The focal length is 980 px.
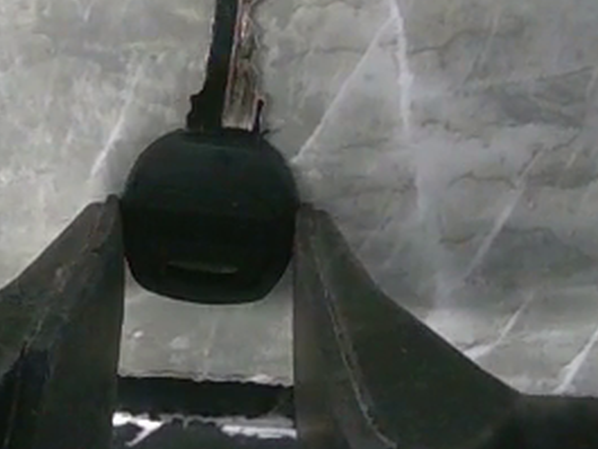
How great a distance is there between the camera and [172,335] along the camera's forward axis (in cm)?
16.5

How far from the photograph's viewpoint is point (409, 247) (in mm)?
155

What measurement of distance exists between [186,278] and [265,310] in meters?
0.017

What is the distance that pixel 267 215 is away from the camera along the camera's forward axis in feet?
0.477

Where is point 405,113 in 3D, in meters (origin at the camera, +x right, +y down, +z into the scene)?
(0.015, -0.016, 0.143)

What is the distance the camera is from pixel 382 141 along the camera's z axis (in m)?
0.145

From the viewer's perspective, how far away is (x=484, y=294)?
0.526 ft

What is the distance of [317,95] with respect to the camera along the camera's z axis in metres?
0.141

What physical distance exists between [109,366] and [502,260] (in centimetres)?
6.7

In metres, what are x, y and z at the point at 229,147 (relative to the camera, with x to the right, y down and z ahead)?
(-0.010, -0.011, 0.143)

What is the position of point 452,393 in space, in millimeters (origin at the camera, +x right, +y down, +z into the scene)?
(12, 13, 81)

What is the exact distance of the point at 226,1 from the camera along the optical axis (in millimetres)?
133

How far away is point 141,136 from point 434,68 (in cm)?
4.4

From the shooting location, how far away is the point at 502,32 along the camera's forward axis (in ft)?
0.445

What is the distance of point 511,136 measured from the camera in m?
0.145

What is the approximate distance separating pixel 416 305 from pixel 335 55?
0.046m
